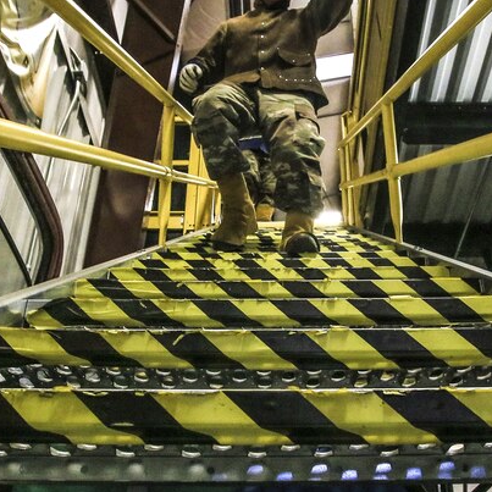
[request] From the camouflage trousers at 278,136, how far is the soldier at 269,87, in m?
[reply] 0.29
[request] What's the camera depth reading for the camouflage trousers at 278,136, in m?
[reply] 2.85
[request] Estimate depth: the soldier at 269,87. Measure in m.
[reply] 3.00
[request] For my lab report, what is the width of the camouflage trousers at 278,136, in m?
[reply] 0.48
